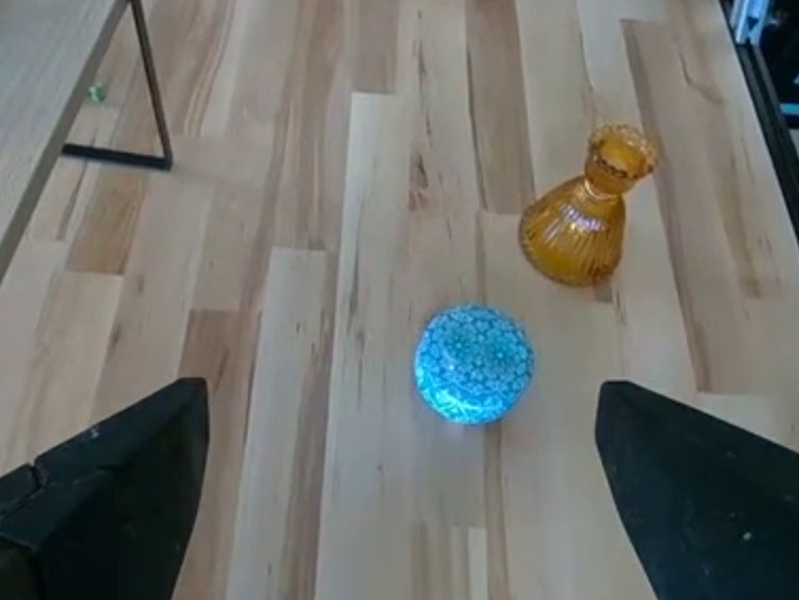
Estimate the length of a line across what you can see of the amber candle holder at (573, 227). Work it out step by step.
Actual size ≈ 10.5 cm
Opposite edges: (555, 280), (613, 125)
Apparent size = √((613 - 555)² + (280 - 125)²) = 165 px
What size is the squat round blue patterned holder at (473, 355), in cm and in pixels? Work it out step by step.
Actual size ≈ 6.5 cm
Opposite edges: (414, 364), (533, 364)
Apparent size = 533 - 414 = 119 px
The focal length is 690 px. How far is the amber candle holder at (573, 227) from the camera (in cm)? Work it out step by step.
Depth = focal length × actual size / apparent size = 690 × 10.5 / 165 = 43.9 cm
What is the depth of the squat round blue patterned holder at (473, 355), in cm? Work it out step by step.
Depth = focal length × actual size / apparent size = 690 × 6.5 / 119 = 37.7 cm
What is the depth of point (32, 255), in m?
0.434
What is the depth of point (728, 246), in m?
0.472
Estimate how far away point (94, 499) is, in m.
0.069
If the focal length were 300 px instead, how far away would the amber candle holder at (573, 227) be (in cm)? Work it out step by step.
Depth = focal length × actual size / apparent size = 300 × 10.5 / 165 = 19.1 cm
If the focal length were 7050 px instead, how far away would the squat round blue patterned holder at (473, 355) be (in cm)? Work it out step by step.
Depth = focal length × actual size / apparent size = 7050 × 6.5 / 119 = 385.1 cm
